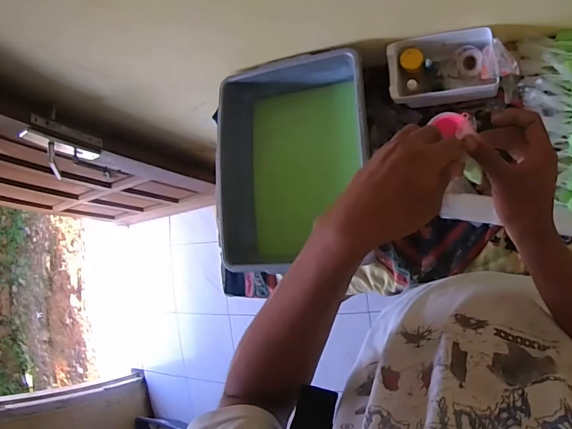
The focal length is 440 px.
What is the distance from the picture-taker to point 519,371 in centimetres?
34.0

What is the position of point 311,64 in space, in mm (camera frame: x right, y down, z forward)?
(42, -285, 802)

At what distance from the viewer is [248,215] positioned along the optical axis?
3.005 feet

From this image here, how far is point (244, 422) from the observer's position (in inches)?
14.12

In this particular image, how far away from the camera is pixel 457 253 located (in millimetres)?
753

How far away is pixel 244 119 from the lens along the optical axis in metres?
0.91

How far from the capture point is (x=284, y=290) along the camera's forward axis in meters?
0.40

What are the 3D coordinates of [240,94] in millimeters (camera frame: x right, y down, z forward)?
(-102, -242, 878)

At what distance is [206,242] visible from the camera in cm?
178.6

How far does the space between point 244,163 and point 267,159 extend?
0.171ft

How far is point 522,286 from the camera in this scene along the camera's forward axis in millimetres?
454

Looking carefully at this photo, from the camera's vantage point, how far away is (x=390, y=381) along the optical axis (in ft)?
1.14

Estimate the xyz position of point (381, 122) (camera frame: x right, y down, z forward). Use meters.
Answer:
(0.191, -0.185, 0.849)
